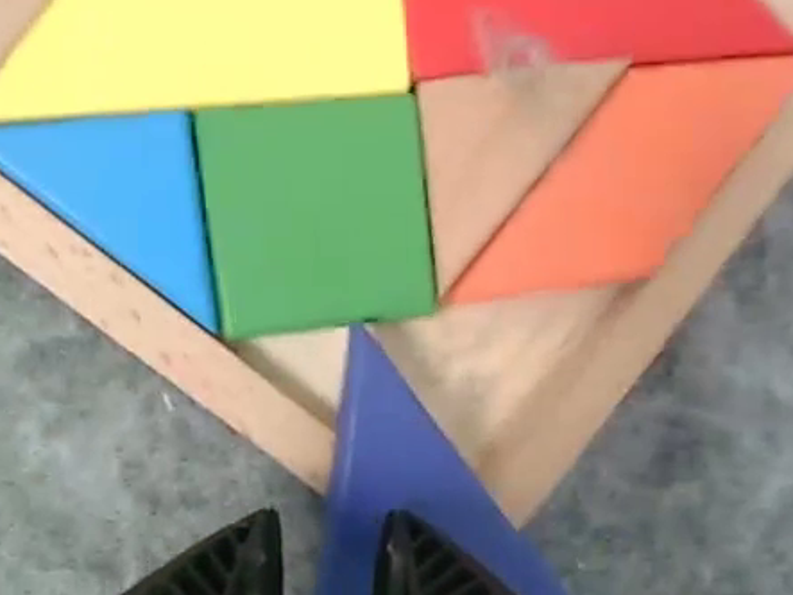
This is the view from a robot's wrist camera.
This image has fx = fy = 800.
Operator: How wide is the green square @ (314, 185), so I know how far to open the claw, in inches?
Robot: I'd estimate 1.4 inches.
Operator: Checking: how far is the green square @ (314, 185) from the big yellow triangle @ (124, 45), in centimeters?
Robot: Straight line: 3.5 centimeters.
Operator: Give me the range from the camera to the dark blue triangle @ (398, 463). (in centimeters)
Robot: Roughly 13.6 centimeters.
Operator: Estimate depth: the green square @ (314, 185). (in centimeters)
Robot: Looks like 13.0 centimeters.
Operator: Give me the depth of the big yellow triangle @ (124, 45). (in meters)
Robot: 0.124 meters, roughly.
